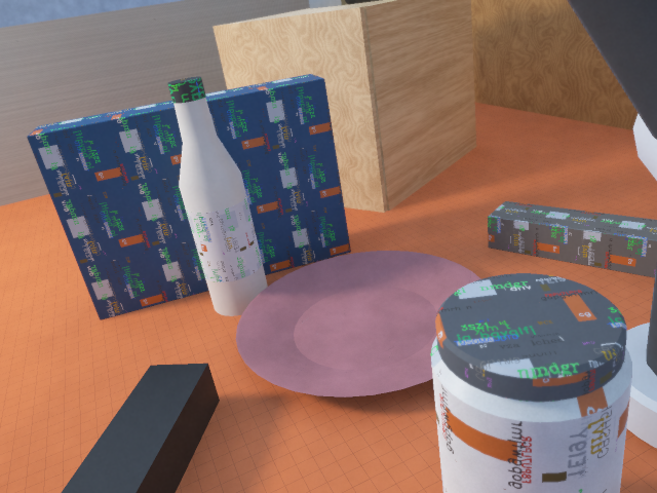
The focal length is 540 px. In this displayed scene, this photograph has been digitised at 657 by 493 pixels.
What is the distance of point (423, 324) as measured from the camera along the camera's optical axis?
486 mm

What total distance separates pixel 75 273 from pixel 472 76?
0.679m

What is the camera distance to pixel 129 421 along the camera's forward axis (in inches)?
14.95

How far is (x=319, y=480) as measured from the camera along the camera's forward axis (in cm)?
35.5

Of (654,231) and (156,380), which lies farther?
(654,231)

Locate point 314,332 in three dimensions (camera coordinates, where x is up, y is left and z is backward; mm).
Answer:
(-79, 13, -502)

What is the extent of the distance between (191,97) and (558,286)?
359 millimetres

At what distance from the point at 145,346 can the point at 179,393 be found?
15.3cm

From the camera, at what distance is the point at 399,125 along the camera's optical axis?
738 millimetres

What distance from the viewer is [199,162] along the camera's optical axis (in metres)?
0.498

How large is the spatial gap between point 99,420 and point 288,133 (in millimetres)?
325

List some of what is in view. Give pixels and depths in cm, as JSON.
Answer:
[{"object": "jar", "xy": [531, 387], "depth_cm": 20.0}, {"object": "box", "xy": [577, 236], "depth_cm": 53.2}, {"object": "plate", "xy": [350, 323], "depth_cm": 50.7}]

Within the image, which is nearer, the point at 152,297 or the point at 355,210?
the point at 152,297

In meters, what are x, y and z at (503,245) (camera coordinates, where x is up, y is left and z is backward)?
(0.001, -0.193, -0.591)

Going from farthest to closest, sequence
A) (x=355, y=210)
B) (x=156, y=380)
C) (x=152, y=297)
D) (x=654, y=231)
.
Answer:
1. (x=355, y=210)
2. (x=152, y=297)
3. (x=654, y=231)
4. (x=156, y=380)

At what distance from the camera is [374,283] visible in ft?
1.848

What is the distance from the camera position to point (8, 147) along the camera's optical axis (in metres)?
1.043

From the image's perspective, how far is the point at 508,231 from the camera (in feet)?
1.901
